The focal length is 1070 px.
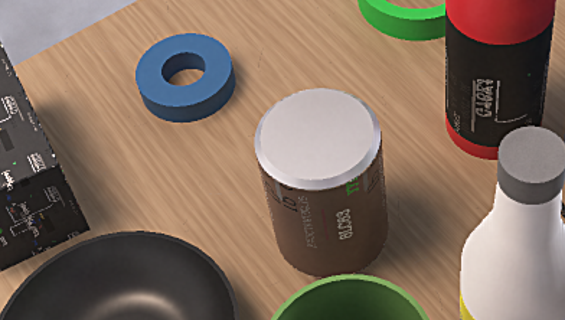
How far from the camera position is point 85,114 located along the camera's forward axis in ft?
2.616

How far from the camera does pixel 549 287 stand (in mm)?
500

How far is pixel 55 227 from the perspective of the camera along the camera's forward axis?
0.719m

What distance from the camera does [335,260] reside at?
0.669 meters

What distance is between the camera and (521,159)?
45.1 cm

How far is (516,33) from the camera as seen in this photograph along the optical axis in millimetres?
625

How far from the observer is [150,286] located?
27.47 inches
